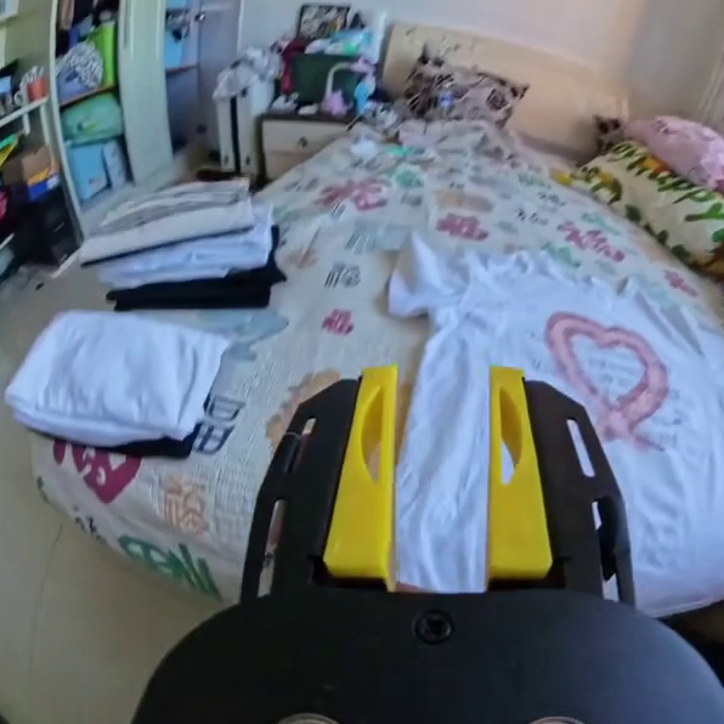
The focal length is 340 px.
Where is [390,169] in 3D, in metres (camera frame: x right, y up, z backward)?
(0.072, 0.665, -1.077)

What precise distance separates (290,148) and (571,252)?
178.9 centimetres

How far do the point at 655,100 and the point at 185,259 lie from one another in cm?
278.1

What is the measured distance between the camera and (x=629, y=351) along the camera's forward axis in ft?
1.681

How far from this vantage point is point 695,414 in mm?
409

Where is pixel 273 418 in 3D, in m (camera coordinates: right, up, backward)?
(-0.116, -0.072, -0.443)

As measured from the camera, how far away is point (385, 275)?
2.137 ft

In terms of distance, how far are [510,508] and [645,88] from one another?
110.44 inches

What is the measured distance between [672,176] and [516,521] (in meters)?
1.765

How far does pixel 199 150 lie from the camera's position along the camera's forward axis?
8.364 feet

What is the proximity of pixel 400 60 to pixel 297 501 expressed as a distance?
2.513 m

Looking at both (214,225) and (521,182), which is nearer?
(214,225)

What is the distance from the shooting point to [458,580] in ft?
1.002

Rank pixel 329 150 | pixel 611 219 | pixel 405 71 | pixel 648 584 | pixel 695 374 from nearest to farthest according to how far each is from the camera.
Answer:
pixel 648 584, pixel 695 374, pixel 611 219, pixel 329 150, pixel 405 71

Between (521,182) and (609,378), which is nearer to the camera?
(609,378)

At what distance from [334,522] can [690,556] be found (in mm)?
540

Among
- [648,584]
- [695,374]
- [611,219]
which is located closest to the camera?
[648,584]

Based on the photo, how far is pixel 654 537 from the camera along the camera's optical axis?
298 millimetres

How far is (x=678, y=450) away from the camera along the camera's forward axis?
14.61 inches

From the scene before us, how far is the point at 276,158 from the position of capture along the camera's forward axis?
1.912m

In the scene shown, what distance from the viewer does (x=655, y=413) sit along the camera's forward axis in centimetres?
42.0

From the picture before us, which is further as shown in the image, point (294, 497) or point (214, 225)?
point (214, 225)

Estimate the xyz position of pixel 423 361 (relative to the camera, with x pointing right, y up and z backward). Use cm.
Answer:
(9.0, 0.1, -50.2)
